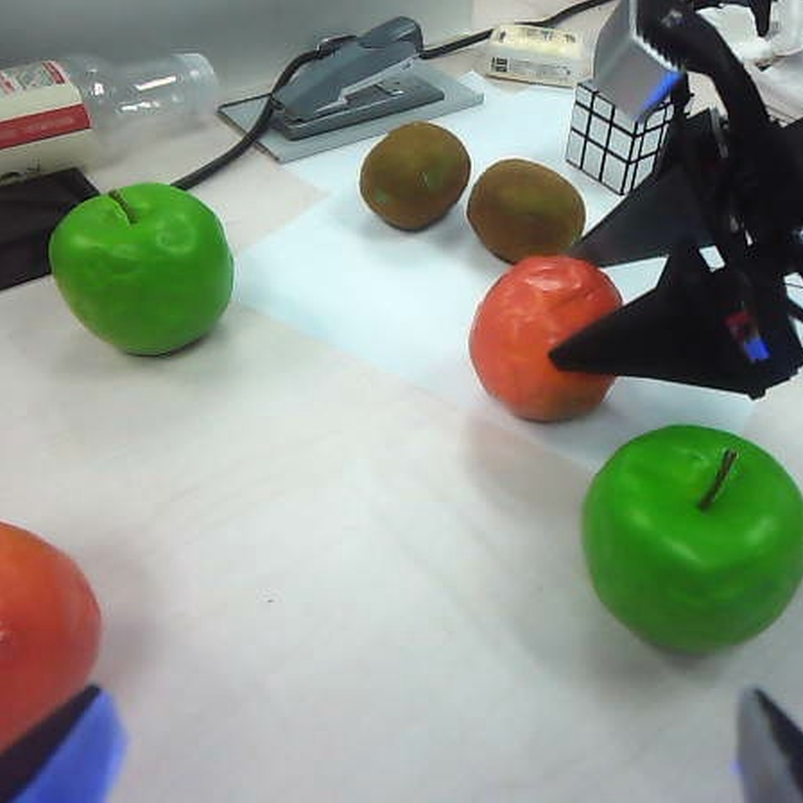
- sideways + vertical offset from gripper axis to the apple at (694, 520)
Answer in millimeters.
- 74 millimeters right; 99 millimeters down
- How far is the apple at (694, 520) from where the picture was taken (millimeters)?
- 278 millimeters
